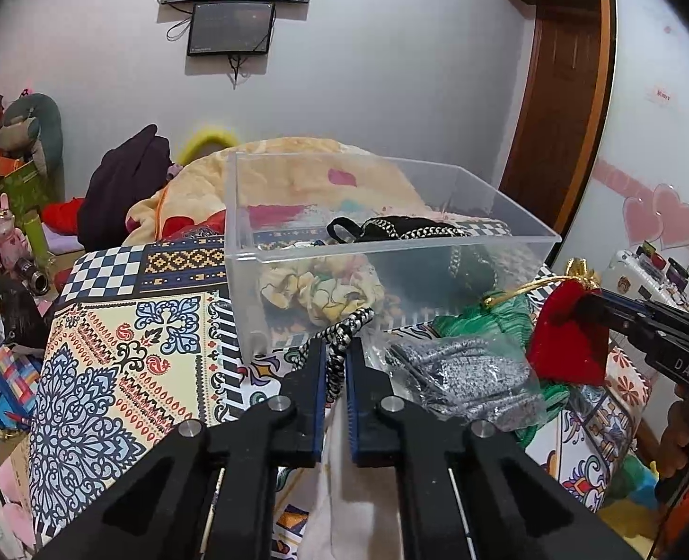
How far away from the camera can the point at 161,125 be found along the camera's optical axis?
1.09 meters

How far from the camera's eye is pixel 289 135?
1.41m

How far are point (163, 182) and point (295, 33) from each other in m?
1.08

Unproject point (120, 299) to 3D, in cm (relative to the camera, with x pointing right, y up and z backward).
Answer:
(-17.2, -1.6, -17.5)

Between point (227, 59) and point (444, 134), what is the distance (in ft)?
4.72

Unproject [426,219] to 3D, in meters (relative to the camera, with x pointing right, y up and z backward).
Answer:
(0.069, 0.051, -0.234)

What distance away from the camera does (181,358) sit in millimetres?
152

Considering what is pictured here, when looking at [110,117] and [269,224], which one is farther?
[110,117]

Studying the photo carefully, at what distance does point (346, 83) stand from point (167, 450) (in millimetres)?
1687

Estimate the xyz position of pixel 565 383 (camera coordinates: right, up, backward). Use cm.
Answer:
(14.2, -6.7, -13.8)

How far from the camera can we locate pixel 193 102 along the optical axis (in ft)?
3.60

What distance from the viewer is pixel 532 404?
0.12 meters

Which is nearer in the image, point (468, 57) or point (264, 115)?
point (264, 115)

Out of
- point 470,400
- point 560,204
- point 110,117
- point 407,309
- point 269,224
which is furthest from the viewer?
point 560,204

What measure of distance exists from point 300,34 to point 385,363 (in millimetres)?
1597

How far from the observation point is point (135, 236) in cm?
44.1

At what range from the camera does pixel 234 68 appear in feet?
3.52

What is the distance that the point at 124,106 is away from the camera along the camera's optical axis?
3.066ft

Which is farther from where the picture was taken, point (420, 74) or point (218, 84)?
point (420, 74)

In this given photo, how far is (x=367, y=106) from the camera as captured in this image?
1449mm

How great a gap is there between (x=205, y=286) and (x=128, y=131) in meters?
1.48

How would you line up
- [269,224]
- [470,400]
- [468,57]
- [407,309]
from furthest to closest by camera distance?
[468,57] → [269,224] → [407,309] → [470,400]

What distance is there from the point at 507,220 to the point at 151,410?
32.4 cm
